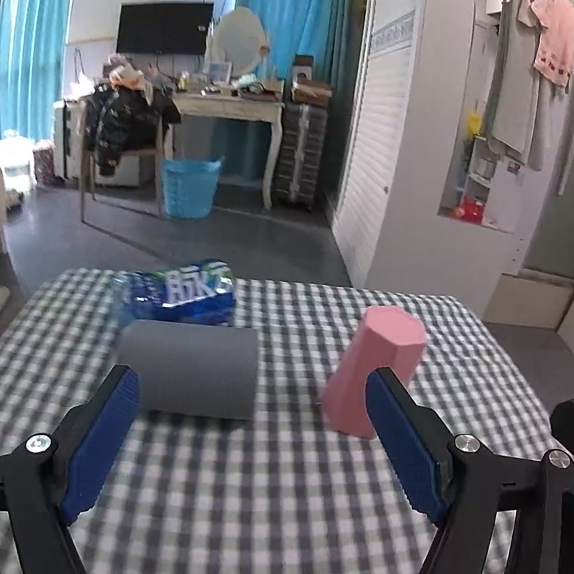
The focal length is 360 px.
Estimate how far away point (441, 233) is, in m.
1.195
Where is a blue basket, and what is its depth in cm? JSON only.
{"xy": [189, 188], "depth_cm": 196.2}
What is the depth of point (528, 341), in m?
1.304
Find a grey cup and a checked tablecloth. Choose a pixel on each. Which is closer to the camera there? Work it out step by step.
Grey cup: pixel (195, 371), depth ≈ 23.9 cm
Checked tablecloth: pixel (253, 507), depth ≈ 20.5 cm
Comparison: 20.5 < 23.9
Closer to the camera: checked tablecloth
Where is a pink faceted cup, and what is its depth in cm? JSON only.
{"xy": [364, 352], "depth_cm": 24.2}
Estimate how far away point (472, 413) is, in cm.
29.1
